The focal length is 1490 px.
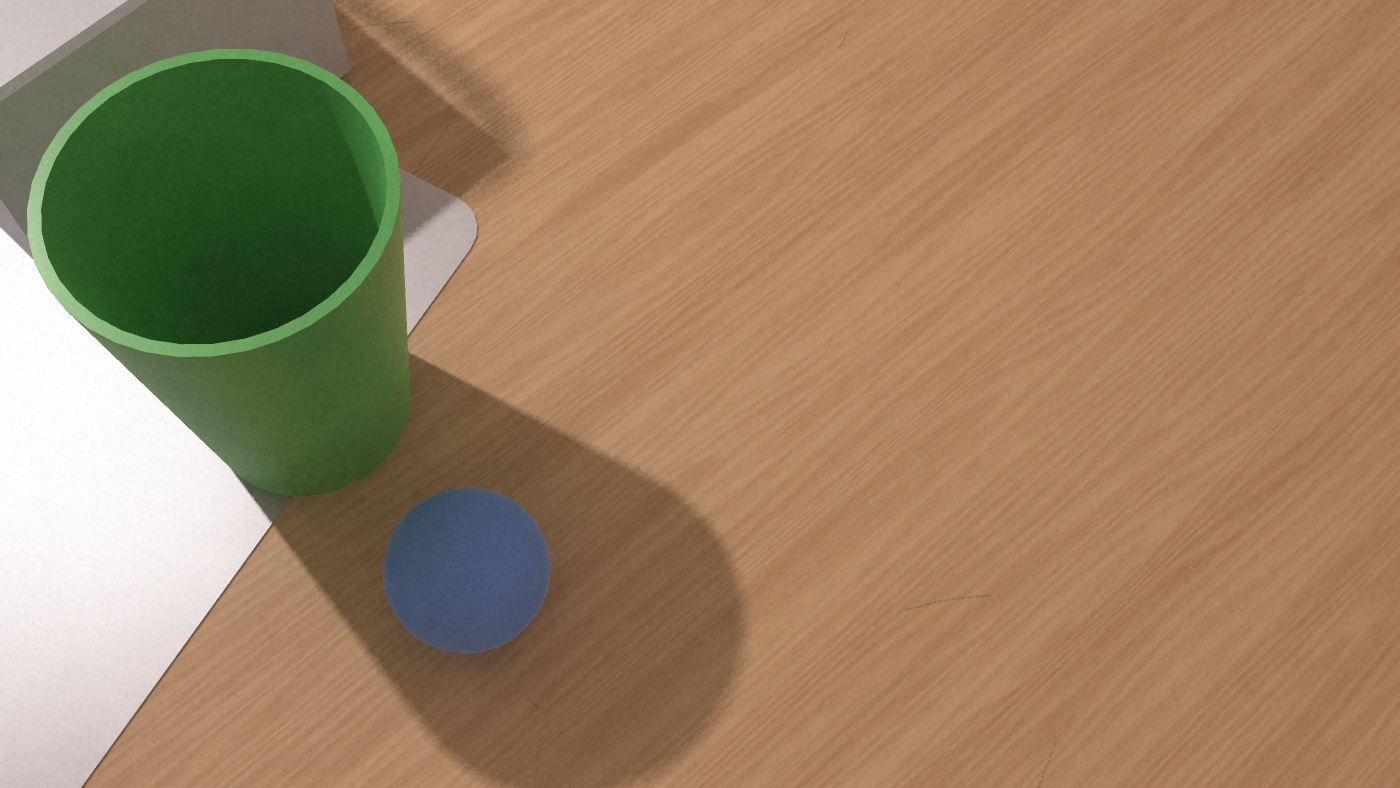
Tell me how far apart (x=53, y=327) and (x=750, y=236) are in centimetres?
20.8

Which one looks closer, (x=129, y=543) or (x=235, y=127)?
(x=235, y=127)

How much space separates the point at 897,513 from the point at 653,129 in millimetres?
148

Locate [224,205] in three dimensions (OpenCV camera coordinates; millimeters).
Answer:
(-123, -49, 387)

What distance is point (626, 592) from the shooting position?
409mm

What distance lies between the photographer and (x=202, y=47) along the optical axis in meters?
0.418

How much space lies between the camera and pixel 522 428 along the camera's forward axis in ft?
1.406

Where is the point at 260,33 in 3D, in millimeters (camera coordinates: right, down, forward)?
(-128, -105, 433)

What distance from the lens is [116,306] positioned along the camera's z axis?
14.19 inches

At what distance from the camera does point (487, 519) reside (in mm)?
373

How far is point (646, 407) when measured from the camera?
1.421ft

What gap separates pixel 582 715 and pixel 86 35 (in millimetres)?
218

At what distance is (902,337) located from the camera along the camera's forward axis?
44.7 centimetres

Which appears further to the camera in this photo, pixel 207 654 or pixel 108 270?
pixel 207 654

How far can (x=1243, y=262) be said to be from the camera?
463mm

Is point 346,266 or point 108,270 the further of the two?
point 346,266

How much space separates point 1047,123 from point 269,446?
26.6 cm
